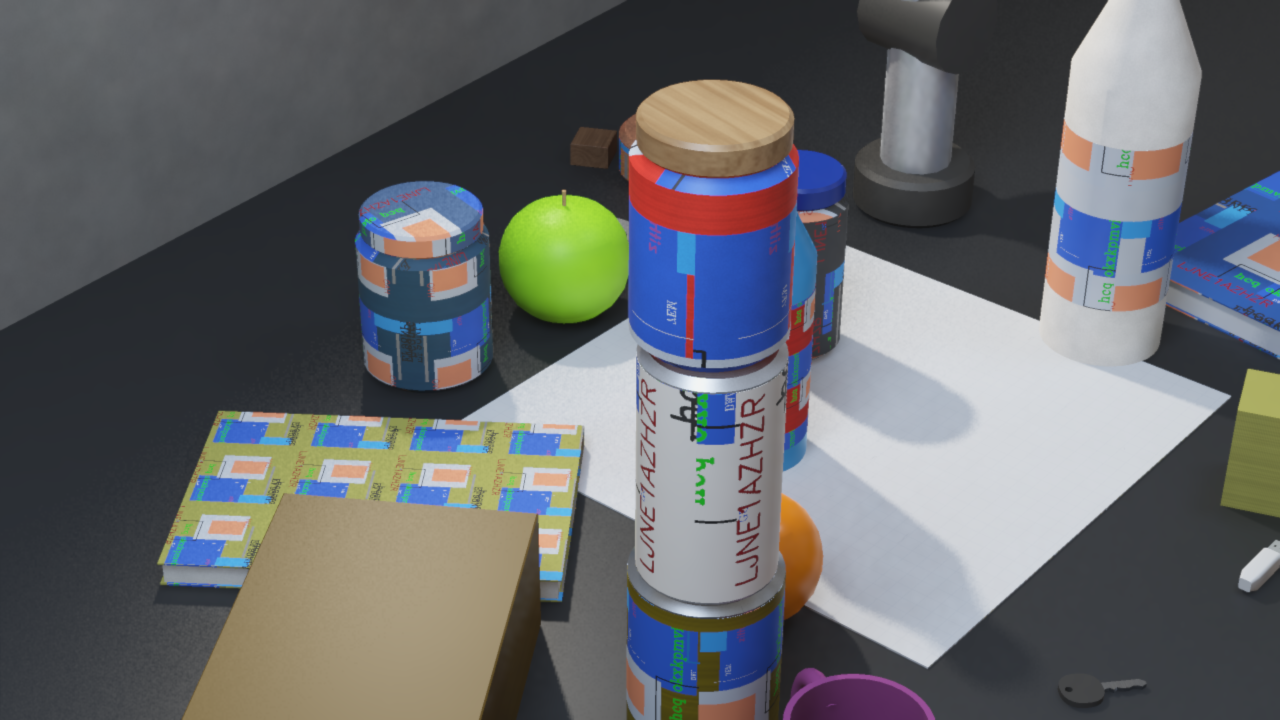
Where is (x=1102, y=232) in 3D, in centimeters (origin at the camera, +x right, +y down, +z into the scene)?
(27.8, -7.7, 131.9)

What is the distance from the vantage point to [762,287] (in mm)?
907

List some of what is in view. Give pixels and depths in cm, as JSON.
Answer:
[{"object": "jar", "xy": [424, 286], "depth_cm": 129.1}, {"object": "block", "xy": [593, 147], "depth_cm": 158.3}]

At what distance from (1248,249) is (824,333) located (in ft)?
1.022

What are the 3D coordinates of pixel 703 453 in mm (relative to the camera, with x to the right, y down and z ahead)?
(27, 40, 941)

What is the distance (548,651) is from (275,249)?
1.526ft

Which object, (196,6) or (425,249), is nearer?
(425,249)

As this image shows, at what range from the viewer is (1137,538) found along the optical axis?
1.218m

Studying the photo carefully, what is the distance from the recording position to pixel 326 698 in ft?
3.251

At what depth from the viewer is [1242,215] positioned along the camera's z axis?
1.495 metres

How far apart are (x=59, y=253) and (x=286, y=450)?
0.264m

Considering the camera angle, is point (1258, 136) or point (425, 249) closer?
point (425, 249)

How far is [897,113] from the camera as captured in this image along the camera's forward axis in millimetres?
1493

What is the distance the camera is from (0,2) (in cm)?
131.1

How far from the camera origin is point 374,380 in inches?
53.13

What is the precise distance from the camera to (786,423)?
4.101 feet

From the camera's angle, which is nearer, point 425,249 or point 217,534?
point 217,534

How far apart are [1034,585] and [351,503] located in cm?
36.9
